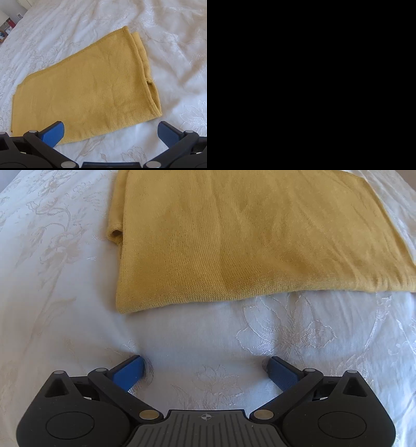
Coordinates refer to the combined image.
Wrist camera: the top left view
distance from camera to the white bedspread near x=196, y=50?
I'd estimate 24.4 cm.
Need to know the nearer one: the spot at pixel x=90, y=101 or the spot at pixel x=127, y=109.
That's the spot at pixel x=127, y=109.
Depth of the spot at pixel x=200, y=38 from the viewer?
Estimated at 24.8 cm.
